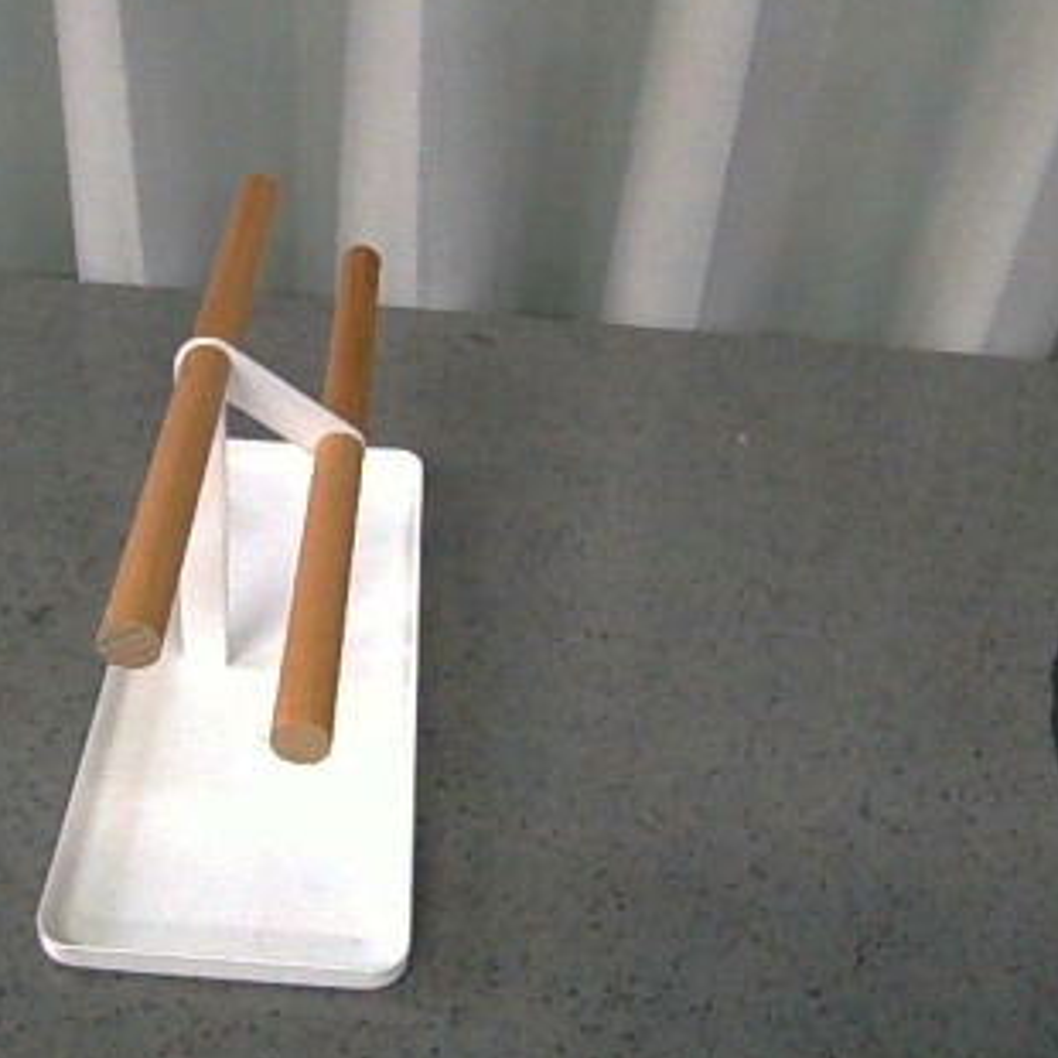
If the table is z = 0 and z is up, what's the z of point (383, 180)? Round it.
8 cm
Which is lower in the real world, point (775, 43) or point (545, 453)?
Point (545, 453)
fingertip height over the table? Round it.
28 cm
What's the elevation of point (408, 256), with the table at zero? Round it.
4 cm
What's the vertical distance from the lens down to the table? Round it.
35 cm
